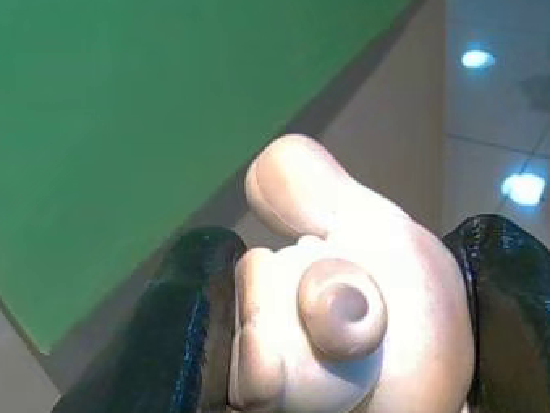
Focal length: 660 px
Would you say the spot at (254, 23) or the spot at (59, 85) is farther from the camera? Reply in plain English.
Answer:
That would be the spot at (254, 23).
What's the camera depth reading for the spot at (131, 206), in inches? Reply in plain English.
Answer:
Estimated at 16.3 inches.
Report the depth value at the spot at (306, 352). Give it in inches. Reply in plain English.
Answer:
3.2 inches or so.
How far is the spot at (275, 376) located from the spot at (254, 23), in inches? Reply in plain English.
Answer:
It comes to 16.6 inches.
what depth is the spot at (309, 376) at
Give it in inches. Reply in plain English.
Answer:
I'd estimate 3.1 inches.
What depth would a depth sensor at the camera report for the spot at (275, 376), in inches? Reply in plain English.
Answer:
Approximately 3.1 inches.
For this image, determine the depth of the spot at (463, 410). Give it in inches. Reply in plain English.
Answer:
Somewhere near 3.4 inches.
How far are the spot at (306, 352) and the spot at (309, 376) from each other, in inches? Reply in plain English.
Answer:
Around 0.1 inches.
